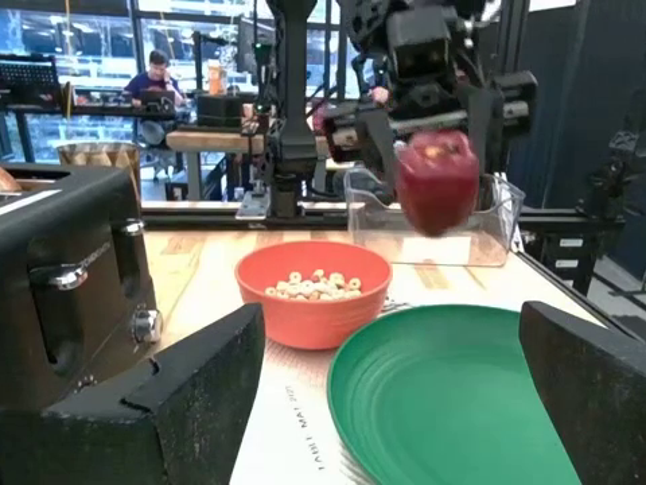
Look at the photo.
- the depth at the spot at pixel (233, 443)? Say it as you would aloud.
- three inches
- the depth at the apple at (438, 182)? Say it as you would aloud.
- eleven inches
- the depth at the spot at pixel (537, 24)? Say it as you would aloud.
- one hundred thirty inches
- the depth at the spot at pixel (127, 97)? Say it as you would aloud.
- one hundred thirty-two inches
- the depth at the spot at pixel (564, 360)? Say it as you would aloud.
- three inches
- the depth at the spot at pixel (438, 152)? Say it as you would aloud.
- eleven inches
